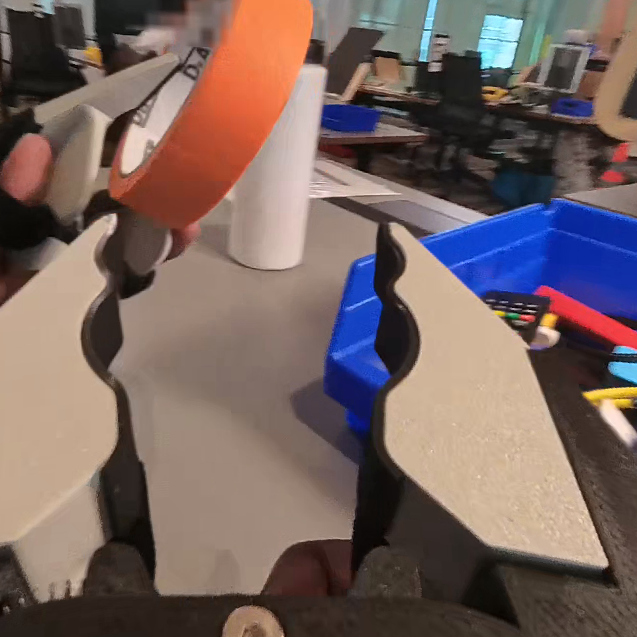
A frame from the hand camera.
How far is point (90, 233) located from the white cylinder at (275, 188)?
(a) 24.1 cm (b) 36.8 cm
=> (b) 36.8 cm
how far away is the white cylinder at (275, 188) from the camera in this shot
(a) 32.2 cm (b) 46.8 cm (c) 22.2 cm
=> (b) 46.8 cm
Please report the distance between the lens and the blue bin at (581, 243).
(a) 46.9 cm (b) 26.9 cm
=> (a) 46.9 cm
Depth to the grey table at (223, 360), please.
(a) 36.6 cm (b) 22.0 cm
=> (a) 36.6 cm
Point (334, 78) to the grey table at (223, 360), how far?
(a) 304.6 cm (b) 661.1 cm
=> (a) 304.6 cm
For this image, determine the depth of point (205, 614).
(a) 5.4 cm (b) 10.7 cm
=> (a) 5.4 cm
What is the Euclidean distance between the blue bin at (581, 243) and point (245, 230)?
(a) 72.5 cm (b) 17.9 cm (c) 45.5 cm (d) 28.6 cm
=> (d) 28.6 cm
